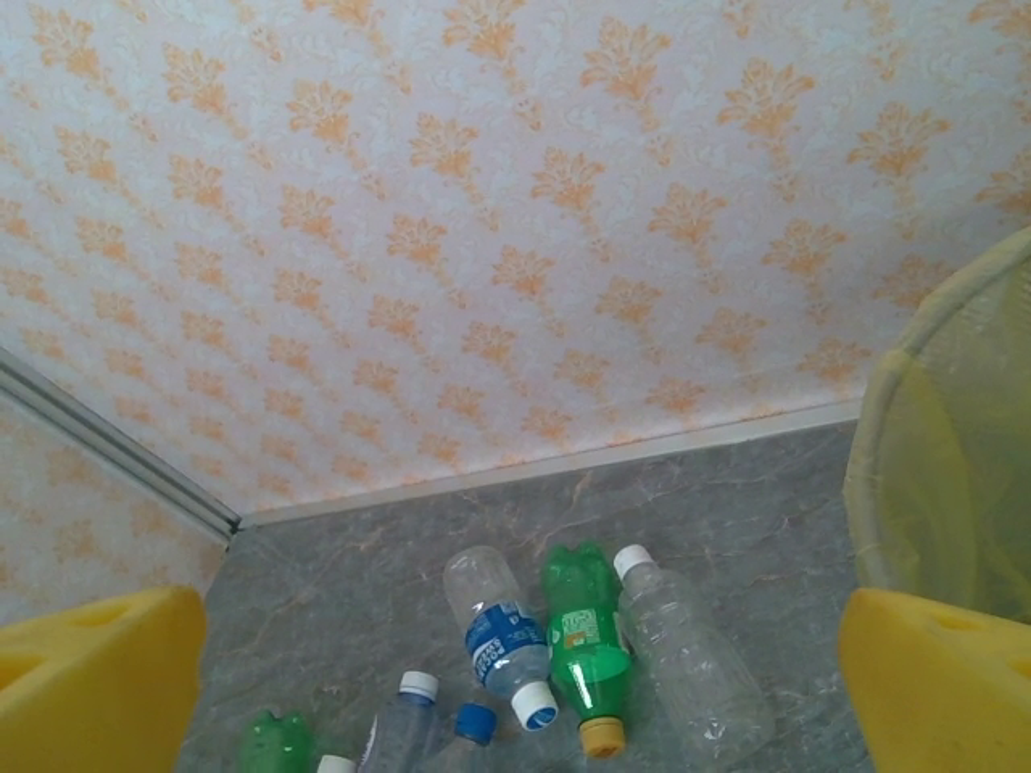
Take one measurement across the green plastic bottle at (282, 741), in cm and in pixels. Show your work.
Physical size ~ 6.0 cm
Edge pixels: (244, 741), (313, 741)
Size in the image = 313 - 244 = 69 px
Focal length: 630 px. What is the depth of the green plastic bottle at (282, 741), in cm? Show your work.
Depth = focal length * physical size / size in the image = 630 * 6.0 / 69 = 54.8 cm
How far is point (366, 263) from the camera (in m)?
0.560
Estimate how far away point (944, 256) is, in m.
0.463
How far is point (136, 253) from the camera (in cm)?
59.6
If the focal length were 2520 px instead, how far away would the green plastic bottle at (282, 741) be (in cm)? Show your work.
Depth = focal length * physical size / size in the image = 2520 * 6.0 / 69 = 219.1 cm
